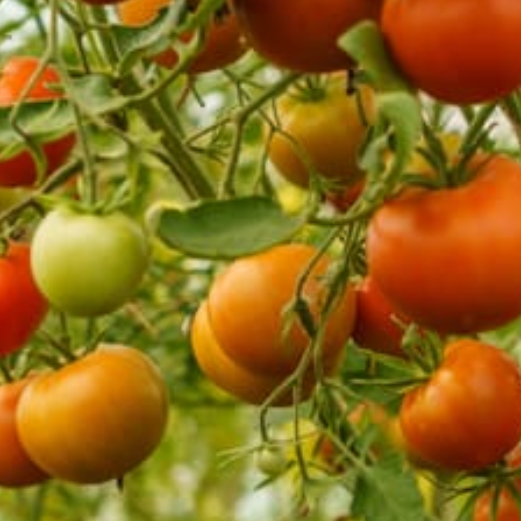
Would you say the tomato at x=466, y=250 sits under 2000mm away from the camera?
yes
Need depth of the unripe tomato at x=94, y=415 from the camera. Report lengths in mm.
1040
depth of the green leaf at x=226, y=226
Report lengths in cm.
86.4
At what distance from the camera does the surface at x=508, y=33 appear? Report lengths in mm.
820
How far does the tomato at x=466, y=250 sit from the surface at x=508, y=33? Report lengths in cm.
8.0
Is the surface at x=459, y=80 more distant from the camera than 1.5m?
no
